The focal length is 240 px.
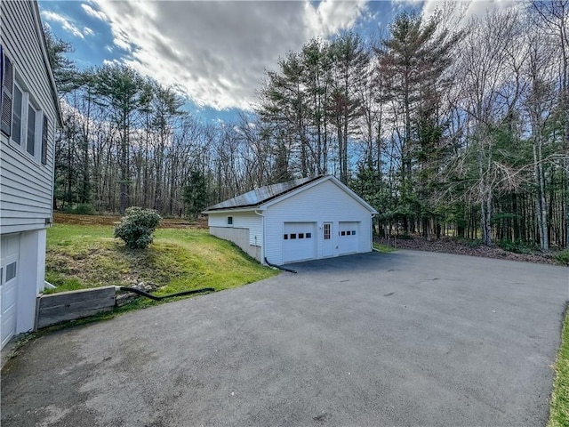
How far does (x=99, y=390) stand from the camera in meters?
2.87

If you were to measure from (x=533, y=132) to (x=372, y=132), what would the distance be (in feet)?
34.0

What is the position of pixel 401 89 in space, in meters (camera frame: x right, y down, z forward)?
(8.87, -9.41, 18.56)

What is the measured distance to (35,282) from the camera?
446cm

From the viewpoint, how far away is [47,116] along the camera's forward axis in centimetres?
511

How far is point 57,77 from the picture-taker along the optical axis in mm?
18781

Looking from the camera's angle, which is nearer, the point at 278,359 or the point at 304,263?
the point at 278,359

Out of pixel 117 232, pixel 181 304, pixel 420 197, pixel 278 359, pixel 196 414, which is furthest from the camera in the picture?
pixel 420 197

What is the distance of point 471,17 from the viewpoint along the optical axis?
14.9 m

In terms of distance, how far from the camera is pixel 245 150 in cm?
2678

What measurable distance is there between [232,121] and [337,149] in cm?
1166

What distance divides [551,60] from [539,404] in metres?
17.9

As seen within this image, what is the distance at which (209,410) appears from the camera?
2.56 meters

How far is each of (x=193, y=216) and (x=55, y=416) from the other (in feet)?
76.6

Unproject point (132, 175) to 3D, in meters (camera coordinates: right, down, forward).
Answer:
(-14.67, -3.66, 23.67)

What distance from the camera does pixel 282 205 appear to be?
10.9 meters

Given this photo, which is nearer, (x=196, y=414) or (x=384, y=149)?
(x=196, y=414)

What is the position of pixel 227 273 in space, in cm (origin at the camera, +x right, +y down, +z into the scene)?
(-194, 203, 826)

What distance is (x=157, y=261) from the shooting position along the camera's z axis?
296 inches

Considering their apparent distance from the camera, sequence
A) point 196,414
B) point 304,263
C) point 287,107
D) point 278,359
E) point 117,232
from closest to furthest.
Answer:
point 196,414
point 278,359
point 117,232
point 304,263
point 287,107

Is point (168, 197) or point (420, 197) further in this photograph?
point (168, 197)

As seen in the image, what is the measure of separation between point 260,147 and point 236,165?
472cm

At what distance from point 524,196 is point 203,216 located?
27.2 m
